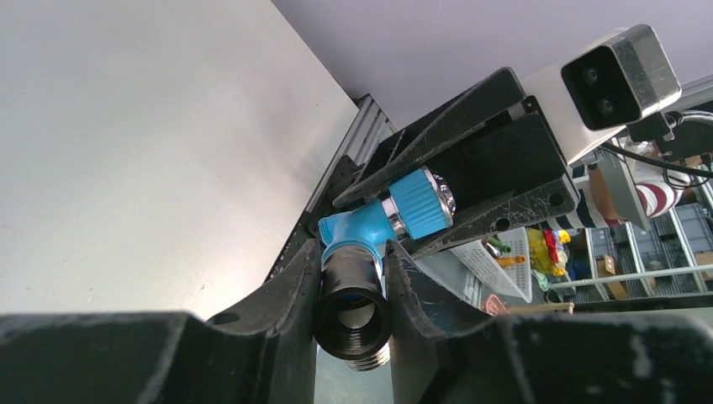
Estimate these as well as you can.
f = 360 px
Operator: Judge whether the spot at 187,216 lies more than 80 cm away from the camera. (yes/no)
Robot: no
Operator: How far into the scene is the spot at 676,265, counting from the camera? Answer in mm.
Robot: 3457 mm
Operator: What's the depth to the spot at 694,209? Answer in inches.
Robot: 139.6 in
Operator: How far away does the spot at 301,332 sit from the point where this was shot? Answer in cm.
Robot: 8.2 cm
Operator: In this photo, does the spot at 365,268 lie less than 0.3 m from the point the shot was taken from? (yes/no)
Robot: yes
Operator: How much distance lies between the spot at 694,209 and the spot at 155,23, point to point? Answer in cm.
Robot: 474.0 cm
